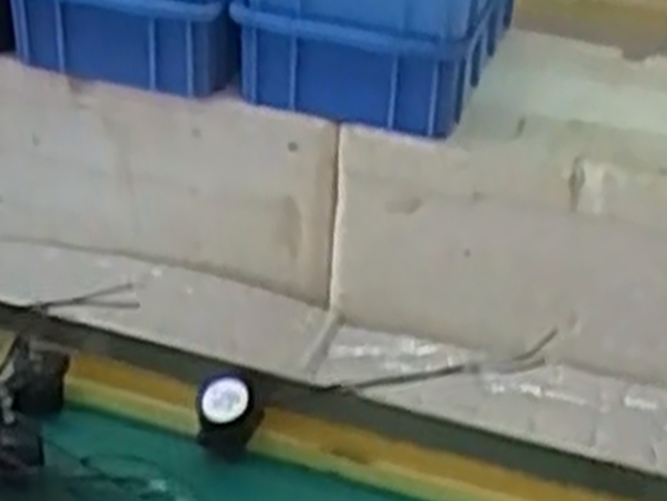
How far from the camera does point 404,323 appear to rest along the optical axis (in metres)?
0.770

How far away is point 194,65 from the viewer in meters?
0.754

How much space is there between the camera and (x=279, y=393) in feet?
2.026

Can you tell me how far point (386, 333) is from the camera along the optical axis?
0.770 metres

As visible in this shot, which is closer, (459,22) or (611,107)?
(459,22)

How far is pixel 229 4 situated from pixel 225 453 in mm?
241

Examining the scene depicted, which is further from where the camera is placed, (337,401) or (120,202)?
(120,202)

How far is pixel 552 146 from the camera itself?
0.708 meters

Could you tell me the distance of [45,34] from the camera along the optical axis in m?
0.775

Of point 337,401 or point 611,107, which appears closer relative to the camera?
point 337,401

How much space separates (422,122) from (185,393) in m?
0.197

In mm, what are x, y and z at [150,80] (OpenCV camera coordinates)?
(-106, -99, 772)

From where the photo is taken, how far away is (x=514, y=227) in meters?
0.709

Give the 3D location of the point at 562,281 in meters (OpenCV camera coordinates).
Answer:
(0.124, 0.017, 0.714)

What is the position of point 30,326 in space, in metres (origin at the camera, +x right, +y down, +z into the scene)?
(-0.147, 0.036, 0.655)

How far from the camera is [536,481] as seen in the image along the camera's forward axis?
1.953 ft

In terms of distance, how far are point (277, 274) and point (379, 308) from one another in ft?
0.223

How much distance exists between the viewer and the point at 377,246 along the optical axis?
29.66 inches

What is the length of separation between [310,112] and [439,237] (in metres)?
0.100

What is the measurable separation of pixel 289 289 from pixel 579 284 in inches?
7.16

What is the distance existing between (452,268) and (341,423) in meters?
0.150
